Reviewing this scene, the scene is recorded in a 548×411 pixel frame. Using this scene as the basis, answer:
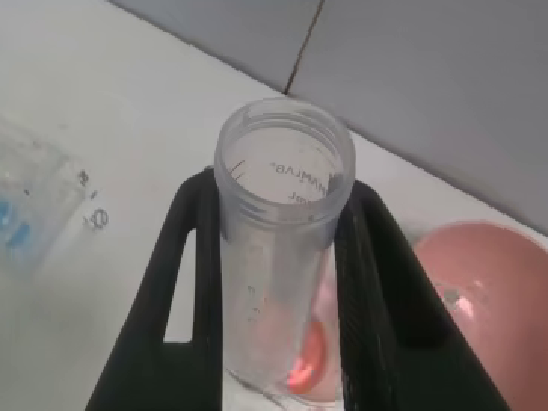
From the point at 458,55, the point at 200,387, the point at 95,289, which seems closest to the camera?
the point at 200,387

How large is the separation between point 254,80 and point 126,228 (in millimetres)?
187

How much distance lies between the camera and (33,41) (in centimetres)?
43.7

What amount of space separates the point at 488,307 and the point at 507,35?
218mm

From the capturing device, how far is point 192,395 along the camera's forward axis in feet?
0.23

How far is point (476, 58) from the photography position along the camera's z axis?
1.134 feet

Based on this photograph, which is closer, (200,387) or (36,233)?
(200,387)

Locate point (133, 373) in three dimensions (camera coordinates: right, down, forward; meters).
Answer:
(-0.022, 0.026, 0.073)

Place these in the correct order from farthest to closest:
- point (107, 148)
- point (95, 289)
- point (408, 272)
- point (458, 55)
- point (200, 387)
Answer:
point (107, 148)
point (95, 289)
point (458, 55)
point (408, 272)
point (200, 387)

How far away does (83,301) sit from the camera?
0.37 meters

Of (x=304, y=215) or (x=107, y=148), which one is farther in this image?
(x=107, y=148)

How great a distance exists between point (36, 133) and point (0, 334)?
16.9 centimetres

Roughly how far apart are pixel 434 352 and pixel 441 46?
315mm

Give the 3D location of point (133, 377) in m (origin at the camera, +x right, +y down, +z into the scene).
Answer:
(-0.021, 0.026, 0.073)

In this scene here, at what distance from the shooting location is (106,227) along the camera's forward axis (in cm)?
39.3

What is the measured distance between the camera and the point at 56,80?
0.43 meters

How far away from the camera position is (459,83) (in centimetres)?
37.1

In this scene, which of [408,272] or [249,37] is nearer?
[408,272]

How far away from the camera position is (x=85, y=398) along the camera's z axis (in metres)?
0.35

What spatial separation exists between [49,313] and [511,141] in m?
0.38

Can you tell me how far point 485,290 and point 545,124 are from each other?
14.2 cm

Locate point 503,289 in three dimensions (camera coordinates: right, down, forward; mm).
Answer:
(188, 69, 416)

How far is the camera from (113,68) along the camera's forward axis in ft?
1.46
